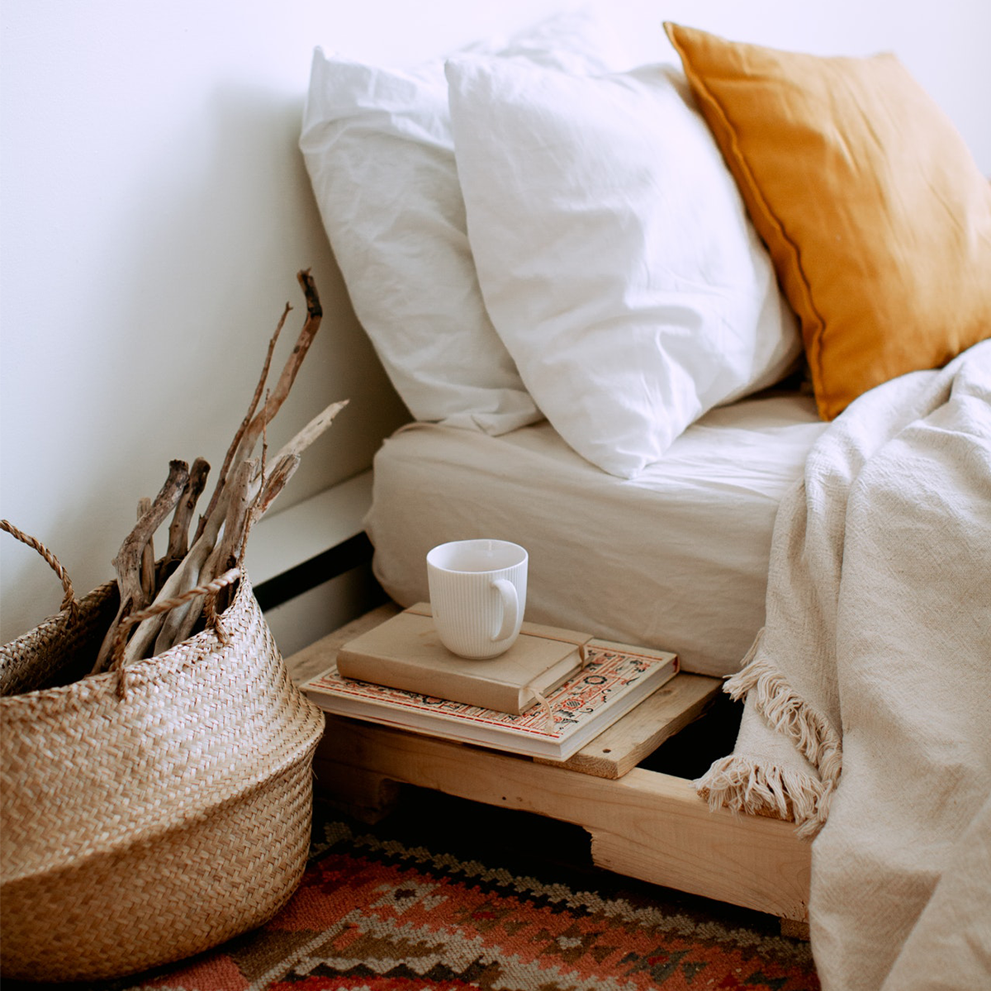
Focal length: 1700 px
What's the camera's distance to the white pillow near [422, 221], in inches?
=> 67.5
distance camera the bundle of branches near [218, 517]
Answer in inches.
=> 59.2
